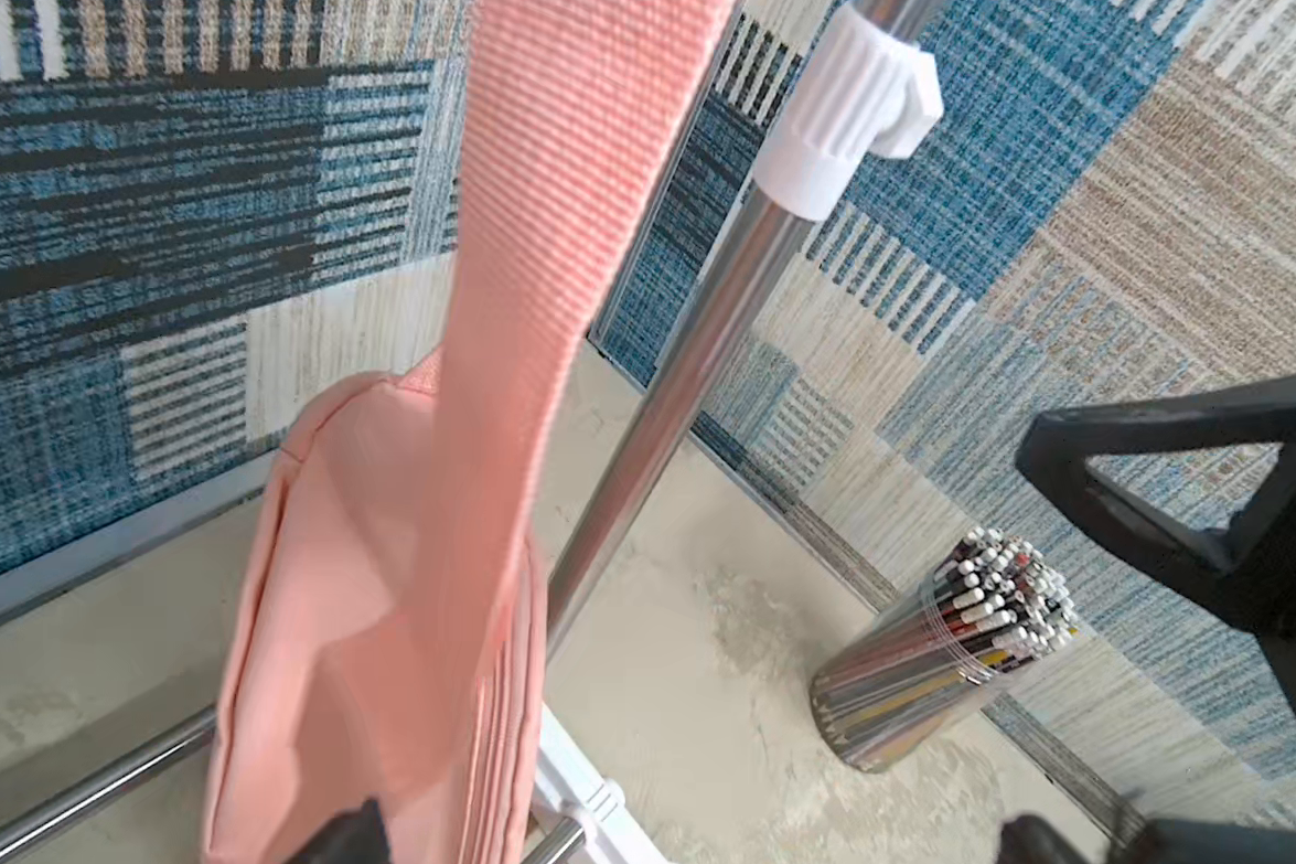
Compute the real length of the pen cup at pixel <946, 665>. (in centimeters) 21 centimeters
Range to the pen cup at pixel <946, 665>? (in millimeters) 476 millimeters
